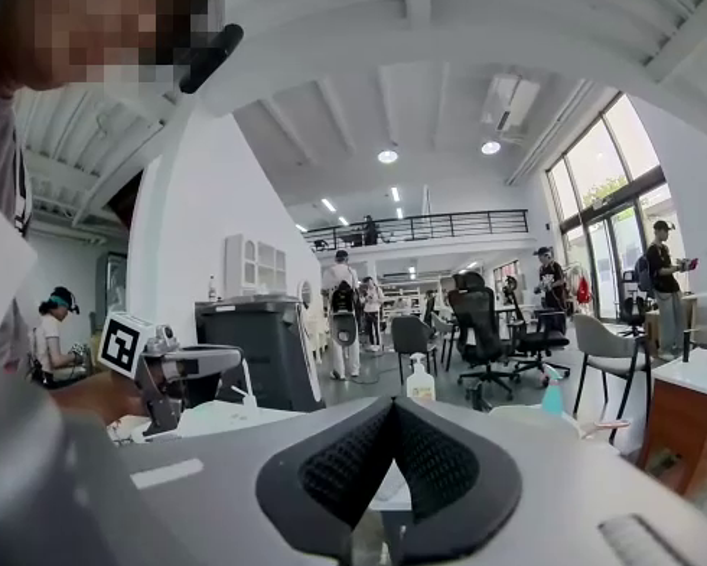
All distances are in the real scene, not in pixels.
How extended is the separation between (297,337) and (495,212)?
6.914m

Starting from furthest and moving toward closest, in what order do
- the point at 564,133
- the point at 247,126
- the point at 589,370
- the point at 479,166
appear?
the point at 479,166, the point at 247,126, the point at 564,133, the point at 589,370

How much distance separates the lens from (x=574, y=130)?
102.83 inches

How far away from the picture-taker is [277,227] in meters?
3.733

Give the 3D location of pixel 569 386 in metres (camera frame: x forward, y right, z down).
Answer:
(1.300, 1.972, 0.990)

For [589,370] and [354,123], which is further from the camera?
[354,123]

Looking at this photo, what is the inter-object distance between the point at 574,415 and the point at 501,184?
7217 millimetres

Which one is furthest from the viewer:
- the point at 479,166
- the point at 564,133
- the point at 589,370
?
the point at 479,166

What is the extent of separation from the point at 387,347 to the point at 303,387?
131.92 inches

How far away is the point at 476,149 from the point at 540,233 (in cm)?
344.4

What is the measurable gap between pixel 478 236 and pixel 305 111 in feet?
19.801

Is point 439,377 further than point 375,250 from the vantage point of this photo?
No

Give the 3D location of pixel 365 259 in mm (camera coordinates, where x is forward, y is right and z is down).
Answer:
(6510, 357, -714)

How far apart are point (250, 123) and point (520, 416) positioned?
7487 mm

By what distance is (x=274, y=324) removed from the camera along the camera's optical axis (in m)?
1.253

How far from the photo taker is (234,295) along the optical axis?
247.7 cm

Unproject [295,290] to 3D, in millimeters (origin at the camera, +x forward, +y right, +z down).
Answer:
(4032, -1078, 144)

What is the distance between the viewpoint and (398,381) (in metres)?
2.456

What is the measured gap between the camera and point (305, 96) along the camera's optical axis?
4580 mm

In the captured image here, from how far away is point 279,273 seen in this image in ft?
10.662

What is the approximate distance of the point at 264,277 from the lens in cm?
292.7

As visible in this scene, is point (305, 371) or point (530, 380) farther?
point (530, 380)

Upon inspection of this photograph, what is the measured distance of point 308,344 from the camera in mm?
1610
